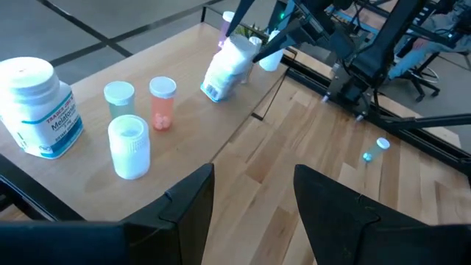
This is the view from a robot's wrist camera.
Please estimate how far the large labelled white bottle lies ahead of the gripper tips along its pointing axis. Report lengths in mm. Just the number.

83

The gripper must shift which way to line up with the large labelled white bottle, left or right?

left

